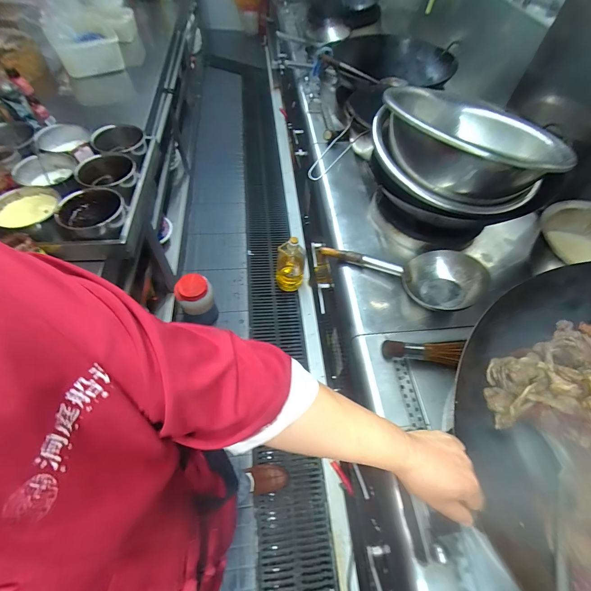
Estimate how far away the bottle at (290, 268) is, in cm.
164.7
